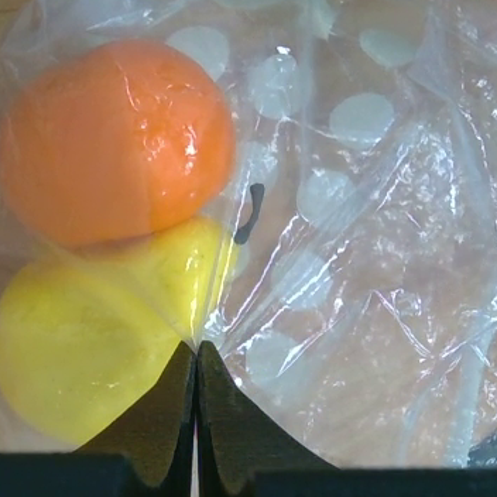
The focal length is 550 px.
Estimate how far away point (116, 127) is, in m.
0.16
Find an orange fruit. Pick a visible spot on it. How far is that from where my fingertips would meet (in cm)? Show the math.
Where the fingertips would meet: pixel (195, 355), depth ≈ 14.9 cm
Orange fruit: pixel (116, 141), depth ≈ 15.9 cm
Ahead = object depth - fingertip depth = 15.9 - 14.9 = 1.0 cm
Right of the fingertips ≈ -2.3 cm
Down from the fingertips ≈ -6.0 cm
Total distance = sqrt(ahead^2 + right^2 + down^2) = sqrt(1.0^2 + (-2.3)^2 + (-6.0)^2) = 6.5 cm
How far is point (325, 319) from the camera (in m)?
0.29
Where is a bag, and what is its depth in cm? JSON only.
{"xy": [374, 264], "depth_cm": 30.4}
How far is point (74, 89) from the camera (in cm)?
15.9
